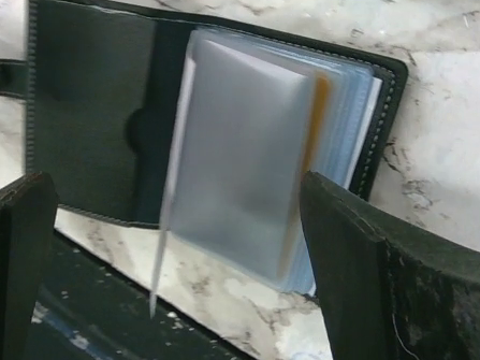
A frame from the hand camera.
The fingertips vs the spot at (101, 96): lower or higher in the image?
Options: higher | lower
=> lower
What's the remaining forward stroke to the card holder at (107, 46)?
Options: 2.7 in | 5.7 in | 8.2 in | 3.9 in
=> 2.7 in
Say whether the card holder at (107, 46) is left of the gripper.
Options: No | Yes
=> Yes
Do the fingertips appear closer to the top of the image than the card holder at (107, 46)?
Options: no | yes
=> no
